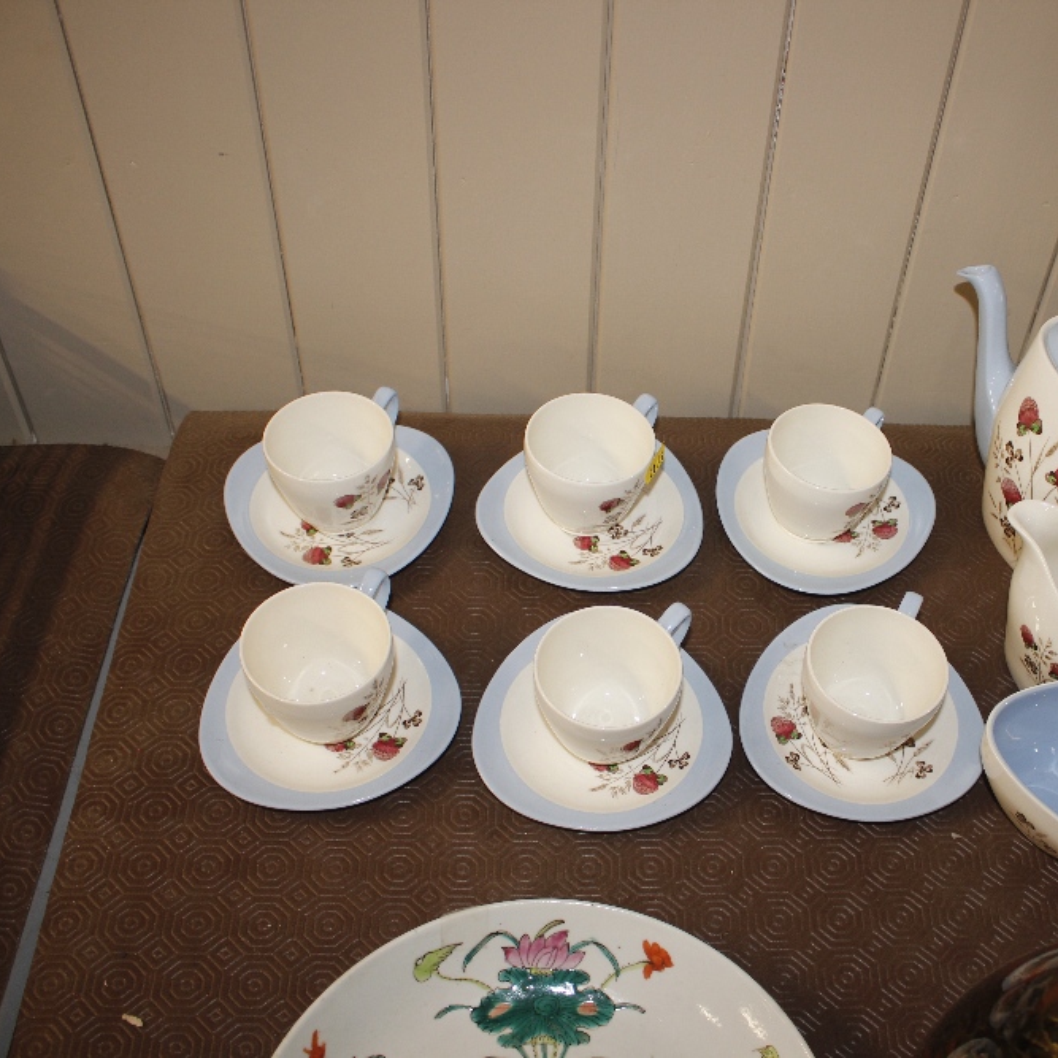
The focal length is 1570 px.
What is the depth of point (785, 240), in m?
1.04
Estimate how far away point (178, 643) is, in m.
0.91
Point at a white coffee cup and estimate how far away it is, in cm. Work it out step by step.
Location: (319, 657)
Edges: (291, 733), (370, 570)
Size in pixels = √((370 − 291)² + (733 − 570)²) = 181 px
Real size ≈ 10.2 cm
Depth = focal length × real size / size in pixels = 1570 × 10.2 / 181 = 88.5 cm
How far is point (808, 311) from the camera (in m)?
1.08
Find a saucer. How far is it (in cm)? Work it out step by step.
Location: (343, 765)
Edges: (207, 765), (457, 708)
Size in pixels = √((457 − 207)² + (765 − 708)²) = 256 px
Real size ≈ 14.0 cm
Depth = focal length × real size / size in pixels = 1570 × 14.0 / 256 = 85.9 cm
